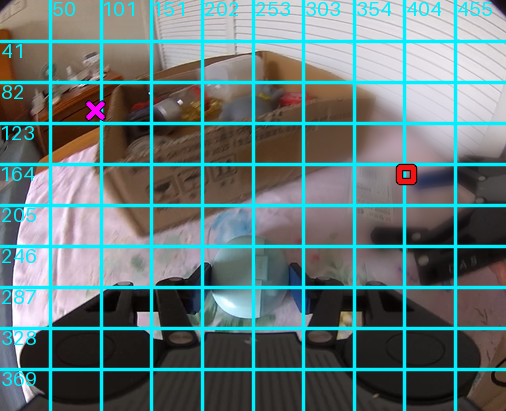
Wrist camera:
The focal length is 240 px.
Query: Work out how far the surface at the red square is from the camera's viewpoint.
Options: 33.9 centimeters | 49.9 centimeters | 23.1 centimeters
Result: 23.1 centimeters
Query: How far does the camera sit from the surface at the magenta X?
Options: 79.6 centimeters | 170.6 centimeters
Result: 79.6 centimeters
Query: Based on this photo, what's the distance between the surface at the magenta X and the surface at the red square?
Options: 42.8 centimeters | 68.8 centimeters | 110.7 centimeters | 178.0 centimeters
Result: 110.7 centimeters
